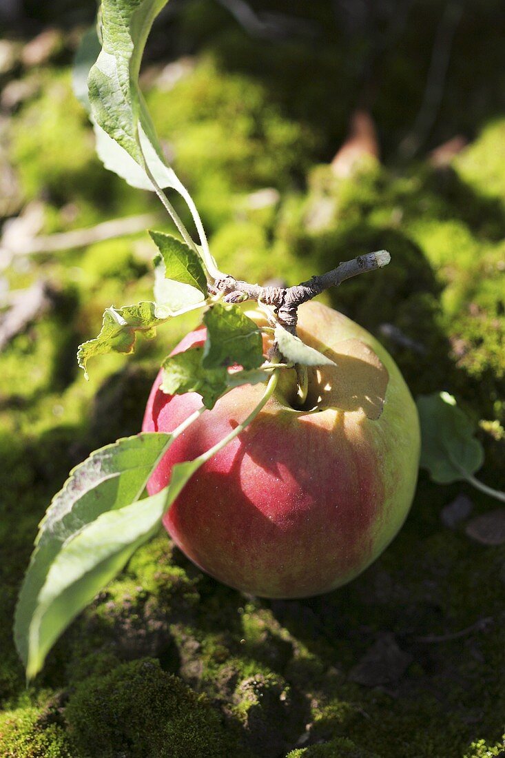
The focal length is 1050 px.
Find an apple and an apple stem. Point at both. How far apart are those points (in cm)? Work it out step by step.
Apple: at (295, 467), depth ≈ 27.1 cm
Apple stem: at (300, 291), depth ≈ 28.1 cm
Gap in the image plane ≈ 4.6 cm
Depth gap = 28.1 - 27.1 = 1.0 cm
Distance = √(gap in the image plane² + depth gap²) = √(4.6² + 1.0²) = 4.7 cm
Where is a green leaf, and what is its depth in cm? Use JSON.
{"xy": [80, 510], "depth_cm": 25.8}
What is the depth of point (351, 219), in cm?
40.6
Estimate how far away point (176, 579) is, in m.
0.32
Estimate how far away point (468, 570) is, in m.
0.33
